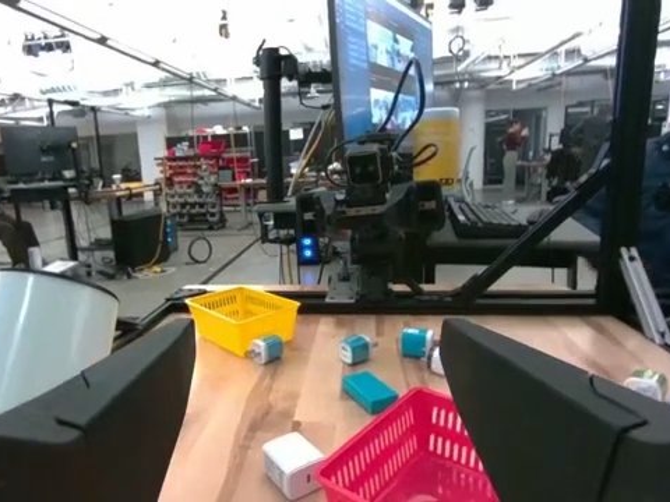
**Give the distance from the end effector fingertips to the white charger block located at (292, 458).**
approx 293 millimetres

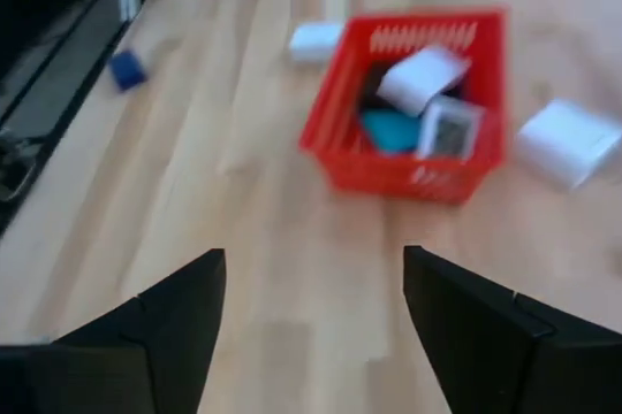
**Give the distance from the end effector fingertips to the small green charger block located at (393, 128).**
approx 188 millimetres

